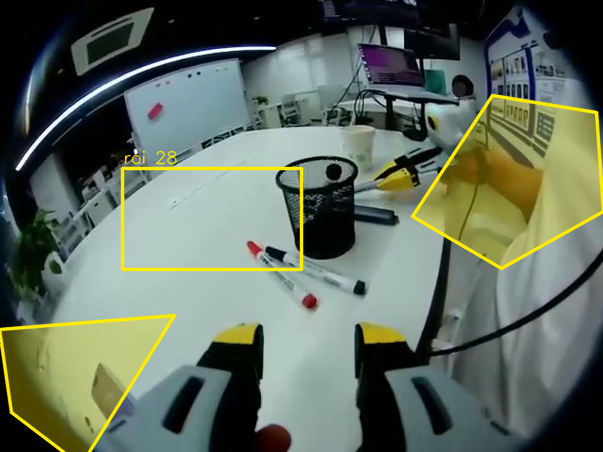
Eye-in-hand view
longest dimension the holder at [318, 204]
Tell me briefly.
5.0 inches.
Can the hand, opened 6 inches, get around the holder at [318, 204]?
Yep.
